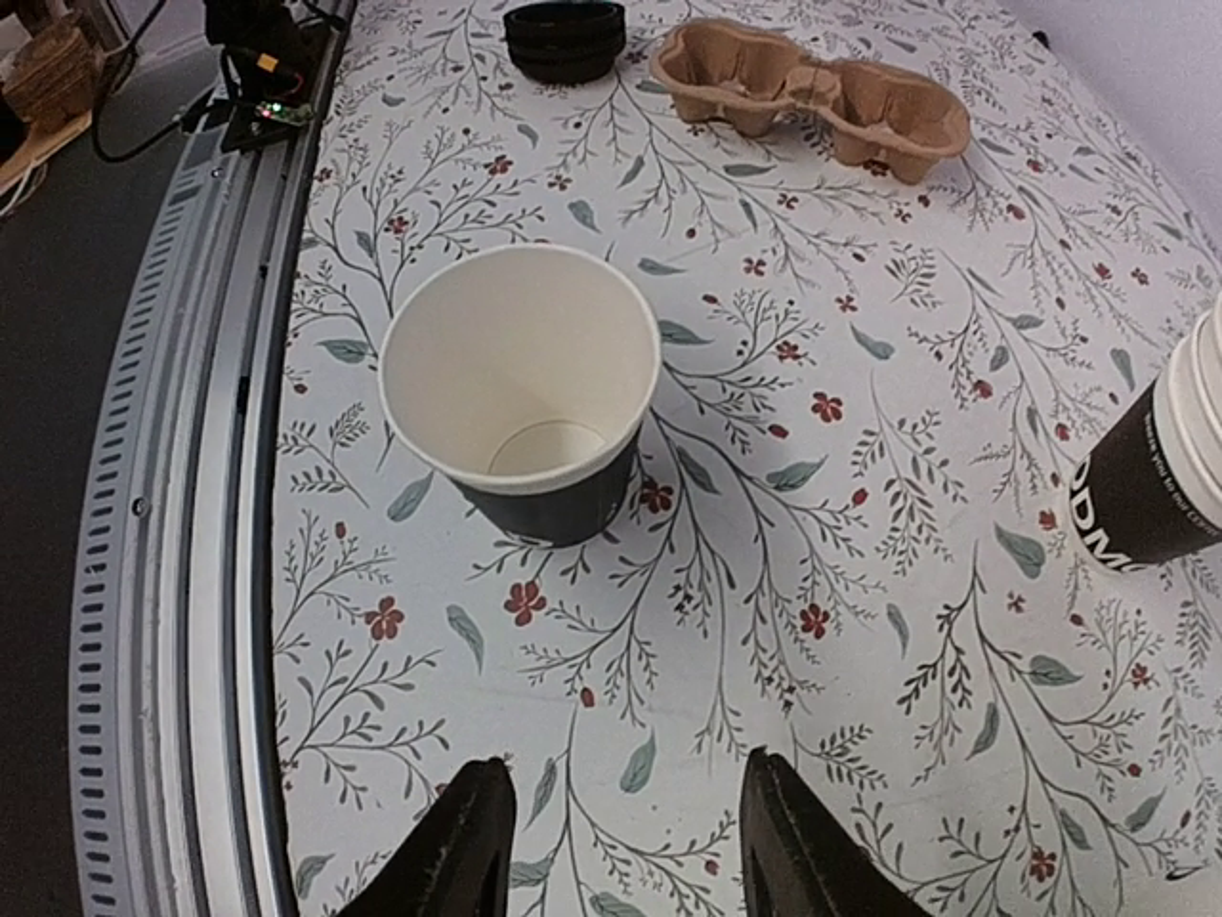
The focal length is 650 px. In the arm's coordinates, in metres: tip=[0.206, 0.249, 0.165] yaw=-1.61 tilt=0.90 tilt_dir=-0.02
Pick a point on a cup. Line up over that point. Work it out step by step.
Cup: pixel (520, 363)
Going straight down, the gripper lands at: (629, 767)
Offset right in the picture ≈ -0.039 m
Offset up in the picture ≈ 0.154 m
Picture right, in the arm's axes = (cos(yaw), sin(yaw)) = (cos(-1.61), sin(-1.61)) = (-0.039, -0.999)
Picture up, in the arm's axes = (-sin(yaw), cos(yaw)) = (0.999, -0.039)
Move = offset right × picture right + offset up × picture up = -0.039 × (-0.039, -0.999) + 0.154 × (0.999, -0.039) = (0.155, 0.033) m
New position = tip + move = (0.206, 0.249) + (0.155, 0.033) = (0.361, 0.282) m
Distance to move = √(0.155² + 0.033²) = 0.158 m
Lined up before the move (within 0.02 m)? 0.158 ≥ 0.02, so no
